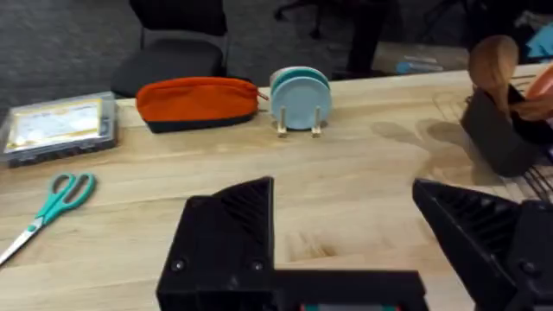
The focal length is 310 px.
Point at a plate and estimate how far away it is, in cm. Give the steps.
Location: (302, 93)
Endpoints: (270, 103), (331, 103)
Span in pixels = 331 - 270 = 61 px
True span ≈ 11.4 cm
Depth = focal length * true span / span in pixels = 310 * 11.4 / 61 = 57.9 cm
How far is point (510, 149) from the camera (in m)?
0.493
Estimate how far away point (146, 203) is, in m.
0.546
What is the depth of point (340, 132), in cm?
64.2
